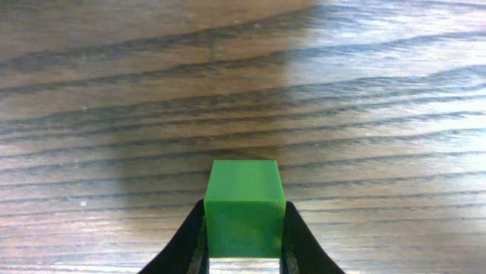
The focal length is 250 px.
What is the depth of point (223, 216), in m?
0.084
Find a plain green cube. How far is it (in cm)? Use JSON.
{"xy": [245, 197], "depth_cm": 8.3}
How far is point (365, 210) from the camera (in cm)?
11.2
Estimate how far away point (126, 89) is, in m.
0.091
